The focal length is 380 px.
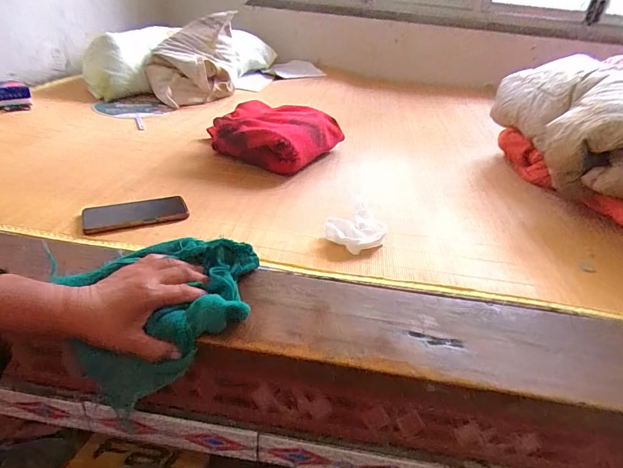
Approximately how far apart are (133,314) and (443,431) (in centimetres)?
37.6

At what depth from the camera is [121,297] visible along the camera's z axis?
384 mm

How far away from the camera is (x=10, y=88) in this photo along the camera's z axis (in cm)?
107.3

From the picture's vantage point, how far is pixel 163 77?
4.393 ft

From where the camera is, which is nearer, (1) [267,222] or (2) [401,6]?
(1) [267,222]

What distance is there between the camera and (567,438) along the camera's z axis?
1.426 ft

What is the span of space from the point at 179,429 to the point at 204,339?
199 mm

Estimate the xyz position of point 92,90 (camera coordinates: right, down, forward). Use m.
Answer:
(-0.748, -0.491, 1.308)

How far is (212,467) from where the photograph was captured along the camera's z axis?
0.933m

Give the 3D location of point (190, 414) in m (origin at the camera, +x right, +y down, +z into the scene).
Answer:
(-0.160, 0.238, 0.506)

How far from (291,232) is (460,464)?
39.4cm

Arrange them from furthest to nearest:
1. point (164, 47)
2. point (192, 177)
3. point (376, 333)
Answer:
point (164, 47)
point (192, 177)
point (376, 333)

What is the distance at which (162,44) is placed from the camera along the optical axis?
4.815 ft

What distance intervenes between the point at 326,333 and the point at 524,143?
2.631 feet

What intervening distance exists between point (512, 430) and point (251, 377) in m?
0.309

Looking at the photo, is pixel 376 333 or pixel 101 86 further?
pixel 101 86

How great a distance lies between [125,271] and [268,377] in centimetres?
20.1

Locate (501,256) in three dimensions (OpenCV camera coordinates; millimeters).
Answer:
(314, 38, 633)

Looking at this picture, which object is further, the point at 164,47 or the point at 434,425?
the point at 164,47

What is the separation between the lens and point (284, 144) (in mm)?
806

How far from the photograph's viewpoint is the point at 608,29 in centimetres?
180.9

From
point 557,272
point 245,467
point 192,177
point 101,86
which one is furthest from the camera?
point 101,86

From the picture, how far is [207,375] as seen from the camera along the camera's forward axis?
46.0 cm
